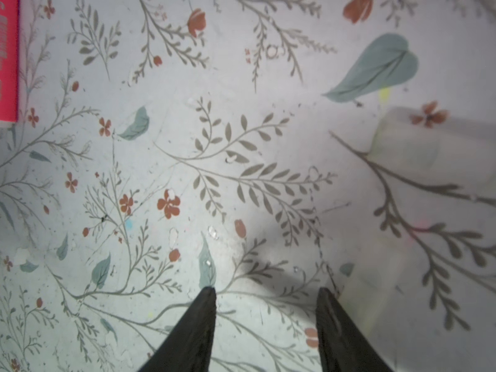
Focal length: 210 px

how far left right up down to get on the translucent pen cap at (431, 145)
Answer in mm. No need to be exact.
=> Right 63 millimetres, then up 63 millimetres
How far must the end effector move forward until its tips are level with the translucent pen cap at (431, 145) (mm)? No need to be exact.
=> Approx. 13 millimetres
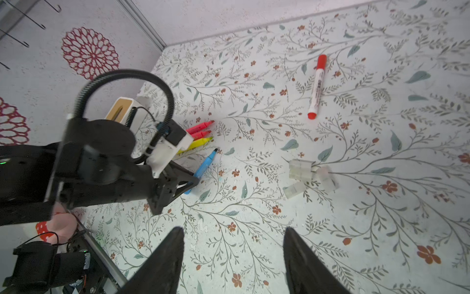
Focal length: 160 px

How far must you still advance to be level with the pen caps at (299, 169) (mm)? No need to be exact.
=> Approx. 168 millimetres
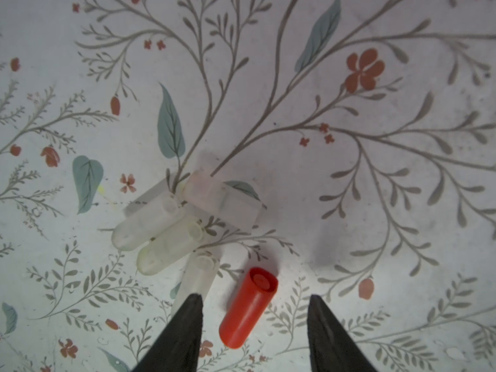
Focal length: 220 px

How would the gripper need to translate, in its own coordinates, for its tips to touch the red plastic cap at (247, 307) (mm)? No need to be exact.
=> Left 3 millimetres, then down 11 millimetres, then forward 8 millimetres
